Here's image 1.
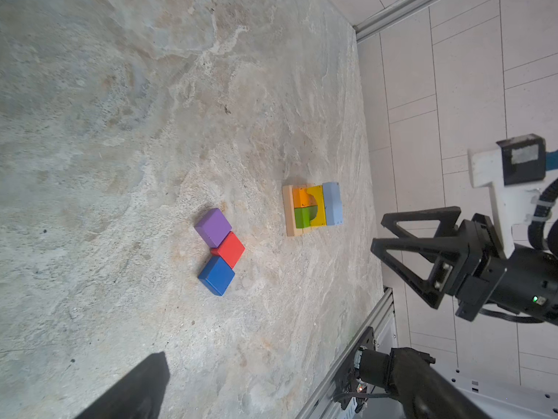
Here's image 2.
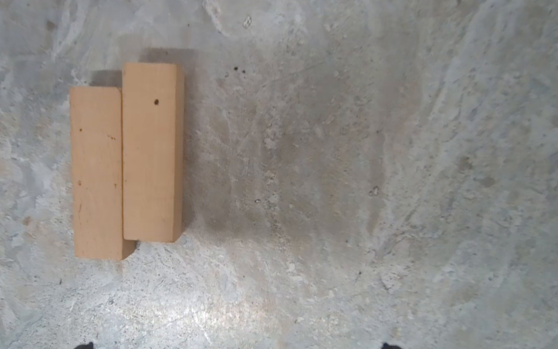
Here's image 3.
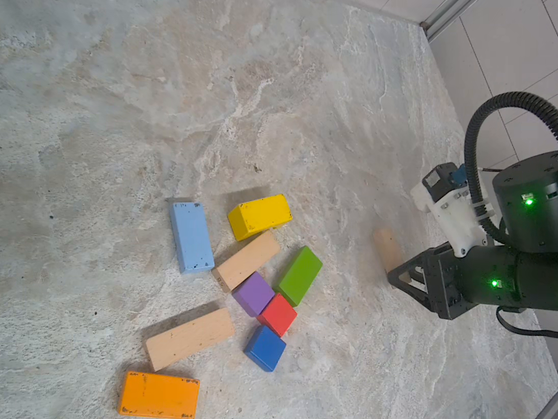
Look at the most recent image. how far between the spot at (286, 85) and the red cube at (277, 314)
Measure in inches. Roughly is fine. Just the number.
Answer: 11
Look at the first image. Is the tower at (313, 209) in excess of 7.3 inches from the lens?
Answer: Yes.
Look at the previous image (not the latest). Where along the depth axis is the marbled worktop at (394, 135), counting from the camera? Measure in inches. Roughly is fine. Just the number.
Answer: 6
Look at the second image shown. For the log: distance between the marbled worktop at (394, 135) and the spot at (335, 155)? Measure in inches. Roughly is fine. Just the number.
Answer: 1
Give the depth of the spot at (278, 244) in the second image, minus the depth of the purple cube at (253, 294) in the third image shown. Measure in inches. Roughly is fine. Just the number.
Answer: -7
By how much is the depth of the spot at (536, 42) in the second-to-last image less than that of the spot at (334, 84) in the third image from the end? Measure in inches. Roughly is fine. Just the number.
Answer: 17
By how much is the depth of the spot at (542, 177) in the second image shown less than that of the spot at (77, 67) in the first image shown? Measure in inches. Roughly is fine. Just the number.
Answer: 2
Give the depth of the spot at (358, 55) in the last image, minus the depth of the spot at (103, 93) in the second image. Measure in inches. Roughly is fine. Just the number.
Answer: 19
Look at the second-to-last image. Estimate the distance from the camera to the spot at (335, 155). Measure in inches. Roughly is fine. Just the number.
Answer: 6
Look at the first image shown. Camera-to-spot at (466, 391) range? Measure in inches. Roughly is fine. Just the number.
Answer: 16
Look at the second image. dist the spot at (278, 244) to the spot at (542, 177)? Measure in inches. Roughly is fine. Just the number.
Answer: 5
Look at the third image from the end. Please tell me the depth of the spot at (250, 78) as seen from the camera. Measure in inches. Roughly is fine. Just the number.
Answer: 14
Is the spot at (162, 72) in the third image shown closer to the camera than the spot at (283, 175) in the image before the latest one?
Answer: No.
